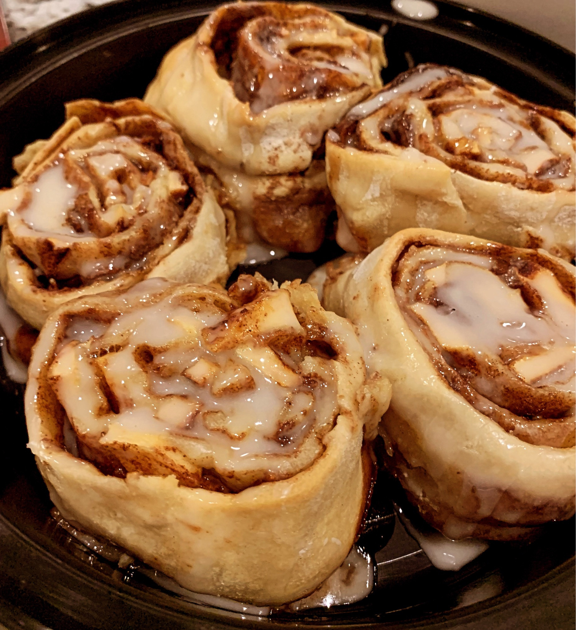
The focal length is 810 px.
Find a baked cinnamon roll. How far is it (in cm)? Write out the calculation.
Location: (209, 429)
Endpoints: (35, 349), (365, 502)
Apparent size = sqrt((365 - 35)^2 + (502 - 349)^2) = 364 px
Real size: about 8.2 cm
Depth = focal length * real size / apparent size = 810 * 8.2 / 364 = 18.2 cm
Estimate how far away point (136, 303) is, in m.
0.200
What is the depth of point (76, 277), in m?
0.225
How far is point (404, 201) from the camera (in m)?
0.237
